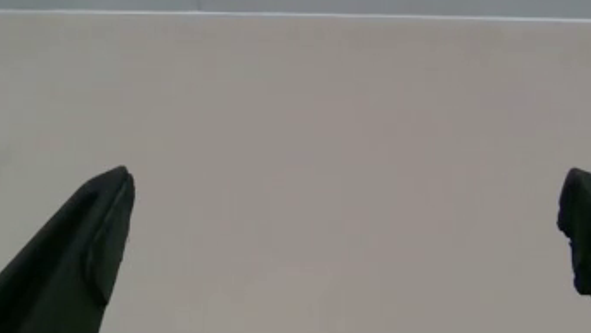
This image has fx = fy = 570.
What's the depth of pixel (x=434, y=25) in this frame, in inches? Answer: 27.3
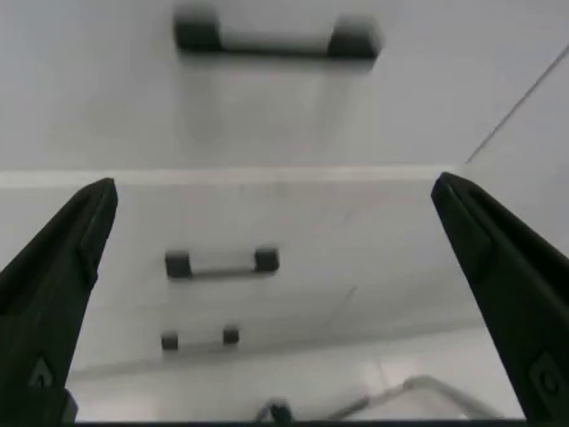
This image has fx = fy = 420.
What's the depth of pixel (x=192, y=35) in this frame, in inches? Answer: 7.8
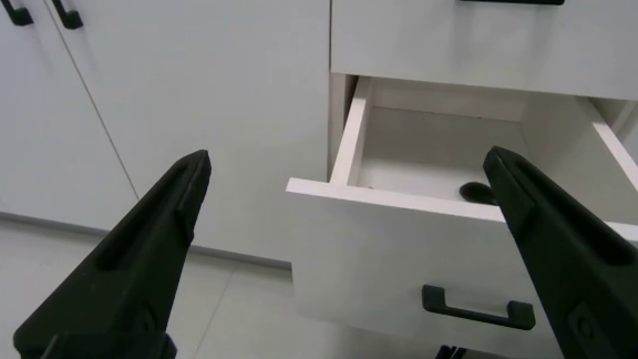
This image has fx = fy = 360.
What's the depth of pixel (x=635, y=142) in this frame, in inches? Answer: 17.3
